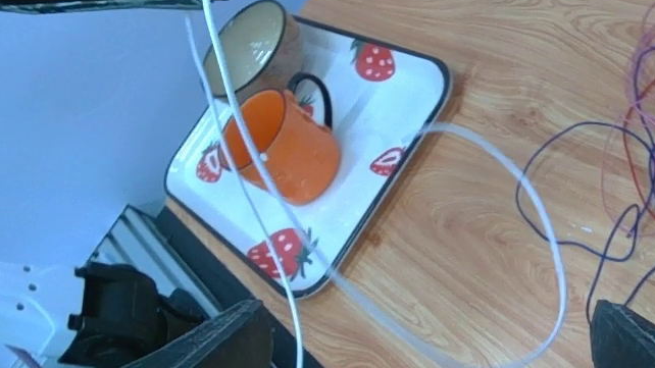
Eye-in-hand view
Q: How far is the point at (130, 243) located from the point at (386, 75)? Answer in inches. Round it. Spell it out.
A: Sixteen inches
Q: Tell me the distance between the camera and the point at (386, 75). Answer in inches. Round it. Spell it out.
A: Twenty-seven inches
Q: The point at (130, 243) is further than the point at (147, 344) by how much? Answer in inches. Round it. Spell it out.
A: Twelve inches
